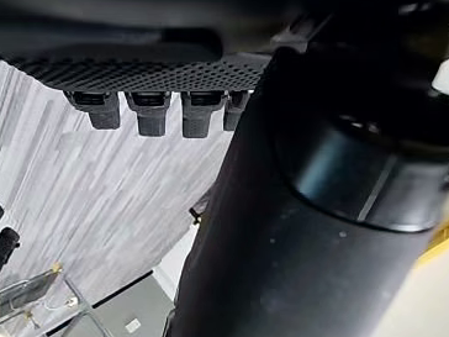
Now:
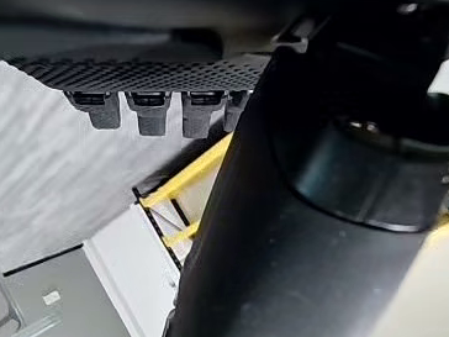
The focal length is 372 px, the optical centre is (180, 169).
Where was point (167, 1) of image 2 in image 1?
on the gripper
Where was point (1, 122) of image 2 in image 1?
[75, 174]
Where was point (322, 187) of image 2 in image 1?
on the gripper
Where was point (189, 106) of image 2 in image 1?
on the gripper
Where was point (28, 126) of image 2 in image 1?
[97, 172]
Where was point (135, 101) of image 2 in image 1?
on the gripper
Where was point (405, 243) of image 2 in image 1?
on the gripper
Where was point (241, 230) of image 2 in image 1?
on the gripper
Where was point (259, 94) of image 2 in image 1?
on the gripper
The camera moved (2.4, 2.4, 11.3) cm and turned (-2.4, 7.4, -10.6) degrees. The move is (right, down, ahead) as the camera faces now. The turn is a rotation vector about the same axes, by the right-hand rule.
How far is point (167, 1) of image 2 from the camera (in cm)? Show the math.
Same point in image 1: it moves with the camera, so can't triangulate
Depth by eye ≈ 4.9 cm
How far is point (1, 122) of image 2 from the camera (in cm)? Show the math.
Same point in image 1: (75, 174)
Lens distortion: small
Without the rotation = (75, 174) rotated by (2.4, -7.4, 10.6) degrees = (23, 133)
Shift in x = 23 - 1 = 22 px
Pixels from centre = 23 - 180 = -157 px
Depth = (focal length * move right - pixels from centre * move ahead) / shift = (372 * 2.4 - (-157) * 11.3) / 22 = (892.8 - (-1774.1)) / 22 = 2666.9 / 22 = 121.2 cm
